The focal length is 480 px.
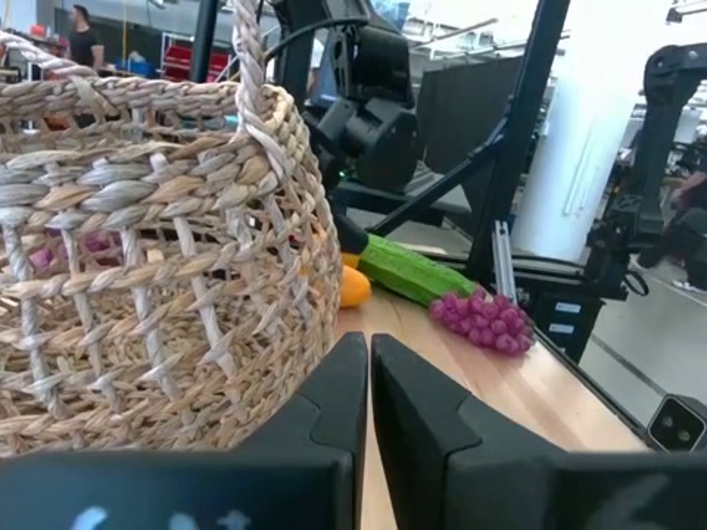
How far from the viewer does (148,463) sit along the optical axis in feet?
0.110

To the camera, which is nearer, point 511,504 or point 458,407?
point 511,504

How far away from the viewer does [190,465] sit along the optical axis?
3.4cm

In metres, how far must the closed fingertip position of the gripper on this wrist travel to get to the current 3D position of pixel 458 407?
0.040

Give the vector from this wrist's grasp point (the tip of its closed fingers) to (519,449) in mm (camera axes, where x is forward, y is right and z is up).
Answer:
(-51, 16, -2)

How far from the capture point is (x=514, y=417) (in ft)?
1.232

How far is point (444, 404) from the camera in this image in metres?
0.071

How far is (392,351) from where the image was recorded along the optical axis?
0.092 metres

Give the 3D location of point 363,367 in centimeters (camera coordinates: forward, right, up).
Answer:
(8.7, 0.2, -1.9)

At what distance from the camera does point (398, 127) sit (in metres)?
0.439

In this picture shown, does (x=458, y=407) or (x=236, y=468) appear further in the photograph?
(x=458, y=407)

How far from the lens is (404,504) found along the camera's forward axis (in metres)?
0.078

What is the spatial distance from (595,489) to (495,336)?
0.464 meters

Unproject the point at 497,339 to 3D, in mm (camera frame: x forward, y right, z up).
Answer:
(479, 142, -74)

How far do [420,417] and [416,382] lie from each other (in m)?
0.012

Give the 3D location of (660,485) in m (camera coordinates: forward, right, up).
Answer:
(0.036, 0.023, -0.016)

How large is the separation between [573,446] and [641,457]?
0.370 meters

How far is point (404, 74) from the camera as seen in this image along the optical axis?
43.2 cm

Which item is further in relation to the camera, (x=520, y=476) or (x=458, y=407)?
(x=458, y=407)

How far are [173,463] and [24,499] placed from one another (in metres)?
0.012

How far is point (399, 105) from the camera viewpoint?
0.439 m
